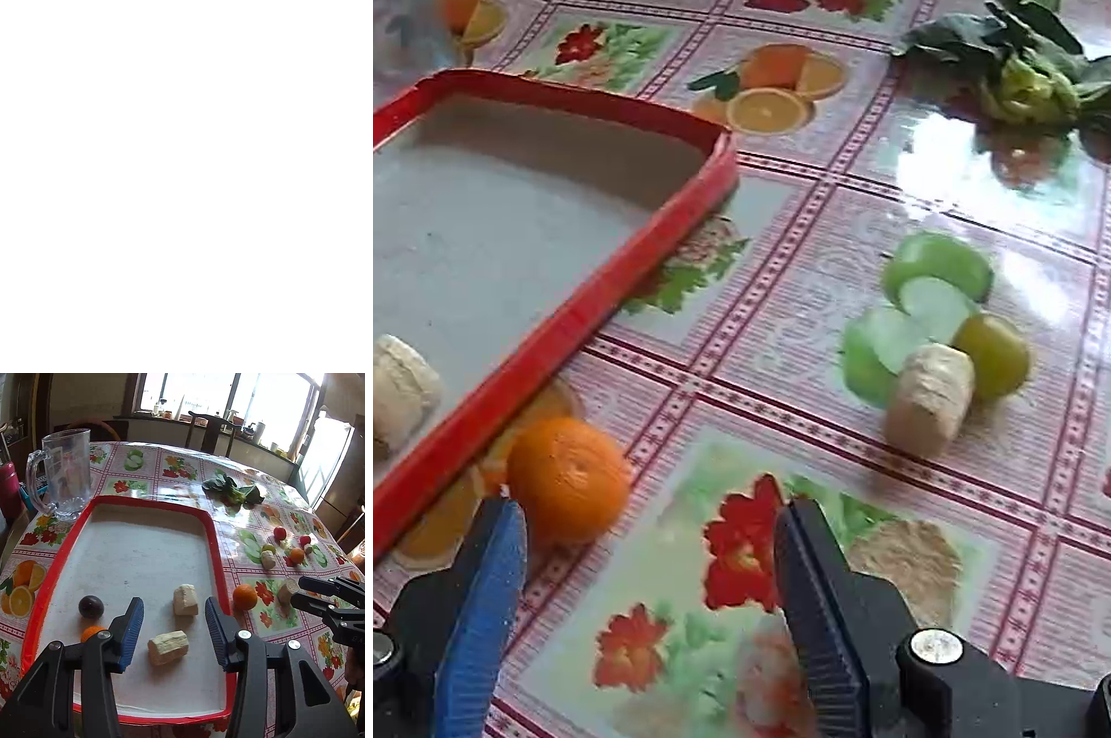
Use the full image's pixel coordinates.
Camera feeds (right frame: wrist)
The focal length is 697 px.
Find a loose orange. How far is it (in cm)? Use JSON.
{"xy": [571, 476], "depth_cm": 18.1}
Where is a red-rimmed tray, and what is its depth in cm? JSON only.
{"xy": [662, 224], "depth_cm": 24.7}
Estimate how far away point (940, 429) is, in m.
0.18
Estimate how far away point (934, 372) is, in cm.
18.9
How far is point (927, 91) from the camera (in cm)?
32.5
